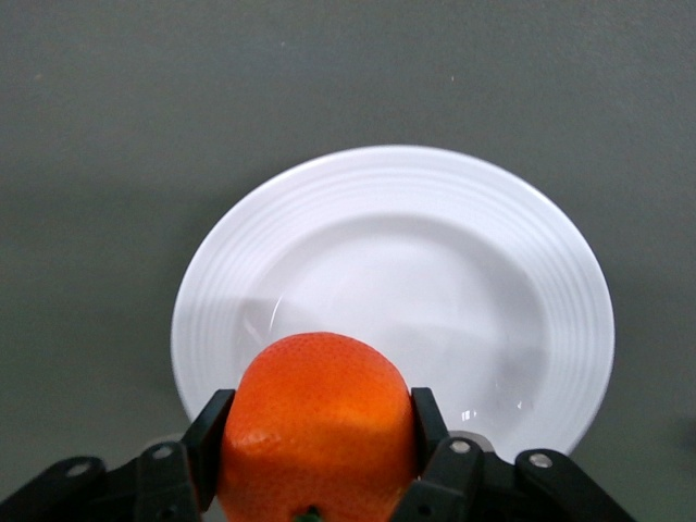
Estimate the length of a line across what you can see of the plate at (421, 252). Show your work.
Real span ≈ 19.9 cm
Edges: (188, 266), (613, 323)
Apparent span = √((613 − 188)² + (323 − 266)²) = 429 px
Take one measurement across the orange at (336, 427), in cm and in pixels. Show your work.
Real span ≈ 5.7 cm
Edges: (225, 427), (413, 427)
Apparent span = 413 − 225 = 188 px
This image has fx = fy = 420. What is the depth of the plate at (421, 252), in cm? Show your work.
Distance = focal length × real span ÷ apparent span = 420 × 19.9 ÷ 429 = 19.5 cm
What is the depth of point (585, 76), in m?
0.20
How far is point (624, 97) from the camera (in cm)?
19.8
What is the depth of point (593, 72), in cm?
19.5
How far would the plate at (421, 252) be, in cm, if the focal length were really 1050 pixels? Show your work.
Distance = focal length × real span ÷ apparent span = 1050 × 19.9 ÷ 429 = 48.7 cm
